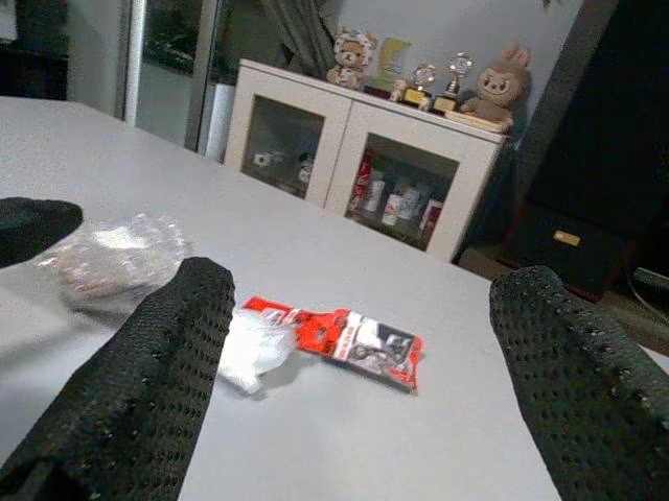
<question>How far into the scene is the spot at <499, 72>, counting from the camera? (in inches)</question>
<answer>42.9 inches</answer>
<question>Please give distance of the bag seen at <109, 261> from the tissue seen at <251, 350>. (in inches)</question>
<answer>4.9 inches</answer>
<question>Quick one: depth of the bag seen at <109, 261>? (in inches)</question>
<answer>11.9 inches</answer>
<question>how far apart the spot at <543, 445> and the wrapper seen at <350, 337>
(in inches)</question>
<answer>11.1 inches</answer>
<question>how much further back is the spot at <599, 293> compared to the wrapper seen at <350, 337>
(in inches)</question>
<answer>20.9 inches</answer>
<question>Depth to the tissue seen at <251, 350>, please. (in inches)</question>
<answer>11.0 inches</answer>
